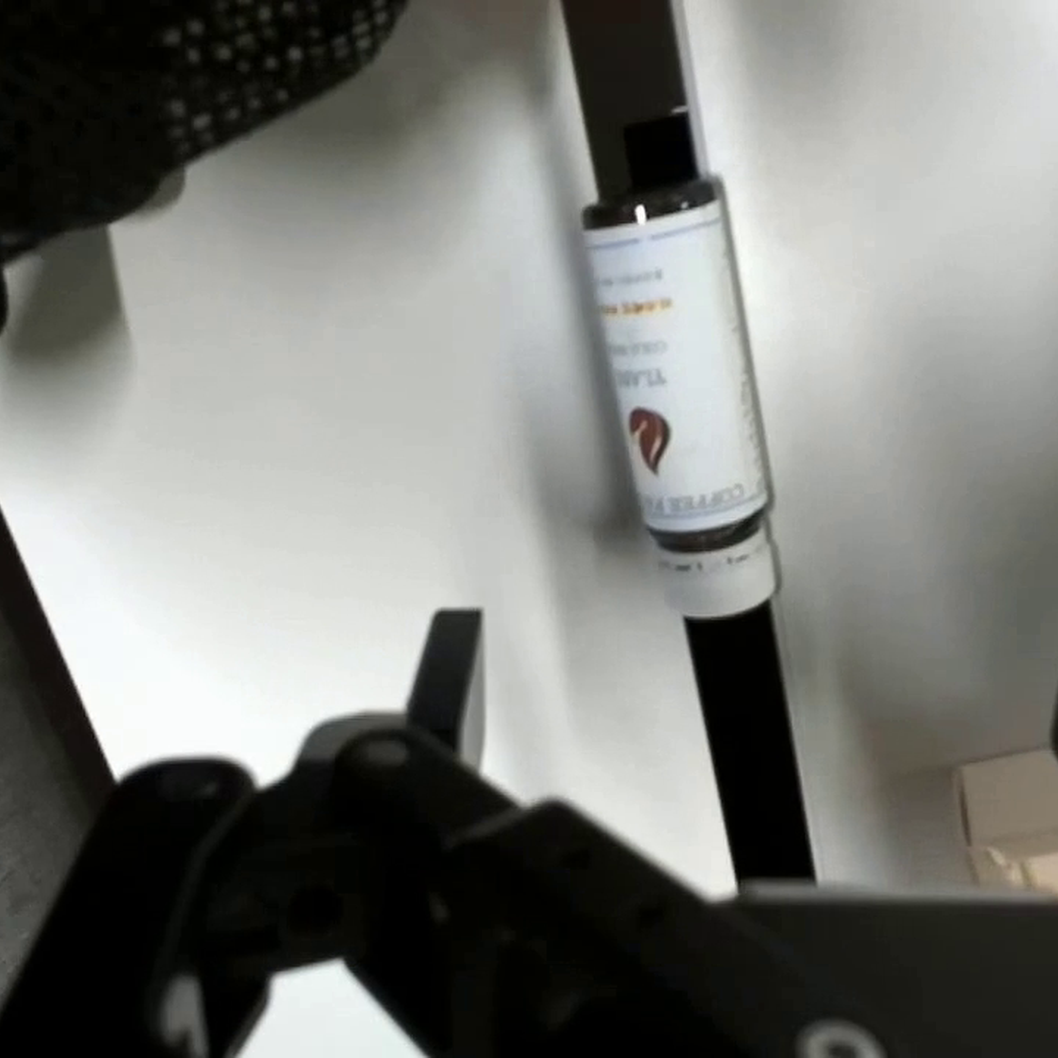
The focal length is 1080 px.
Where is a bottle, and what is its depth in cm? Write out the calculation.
Position in the image: (659, 240)
Edges: (639, 122), (720, 618)
Apparent size = √((720 − 639)² + (618 − 122)²) = 503 px
Actual size ≈ 9.2 cm
Distance from the camera = focal length × actual size ÷ apparent size = 1080 × 9.2 ÷ 503 = 19.8 cm
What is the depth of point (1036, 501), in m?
0.200
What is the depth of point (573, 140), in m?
0.194
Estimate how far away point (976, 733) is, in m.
0.220
